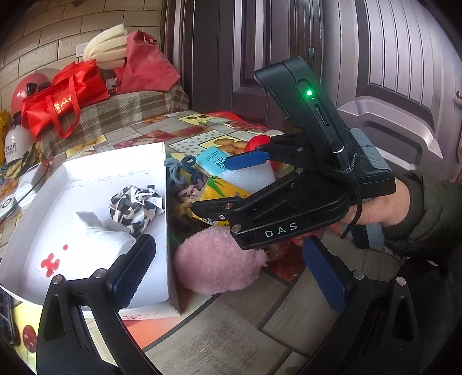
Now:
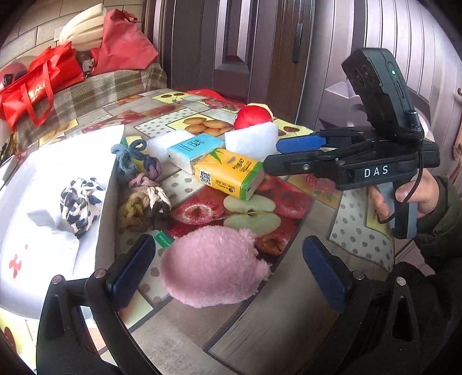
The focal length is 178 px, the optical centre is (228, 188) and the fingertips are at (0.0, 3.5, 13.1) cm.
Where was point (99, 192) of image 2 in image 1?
[154, 198]
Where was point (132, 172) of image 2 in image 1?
[182, 183]
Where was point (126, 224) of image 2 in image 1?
[179, 227]
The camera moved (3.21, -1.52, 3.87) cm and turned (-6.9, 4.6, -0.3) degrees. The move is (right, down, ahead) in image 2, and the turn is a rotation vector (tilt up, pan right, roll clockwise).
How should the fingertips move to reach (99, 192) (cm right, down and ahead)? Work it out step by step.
Match in image 1: (154, 198)
Lens distortion: too large to triangulate
Estimated depth ~ 14.7 cm
Right of the camera ~ -13.2 cm
Down from the camera ~ 0.4 cm
Offset = (right, down, depth) - fingertips = (-13.2, 0.4, 14.7) - (0.0, 3.5, 13.1) = (-13.2, -3.1, 1.6) cm
Would the fingertips close on that exact spot? no
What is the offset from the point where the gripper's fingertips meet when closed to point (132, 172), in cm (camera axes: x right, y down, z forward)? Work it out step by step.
Match in image 1: (182, 183)
Lens distortion: too large to triangulate
Estimated depth ~ 18.0 cm
Right of the camera ~ -10.9 cm
Down from the camera ~ -1.9 cm
Offset = (right, down, depth) - fingertips = (-10.9, -1.9, 18.0) - (0.0, 3.5, 13.1) = (-10.9, -5.4, 4.9) cm
Would the fingertips close on that exact spot? no
